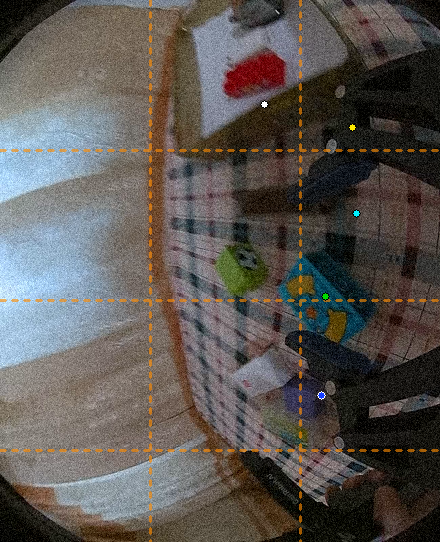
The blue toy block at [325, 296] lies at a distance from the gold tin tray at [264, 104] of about 131 mm.
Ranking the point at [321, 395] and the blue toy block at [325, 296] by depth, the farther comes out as the point at [321, 395].
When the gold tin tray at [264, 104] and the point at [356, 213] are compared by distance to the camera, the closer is the gold tin tray at [264, 104].
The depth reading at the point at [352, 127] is 49 mm.
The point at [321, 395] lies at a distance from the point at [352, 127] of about 215 mm.
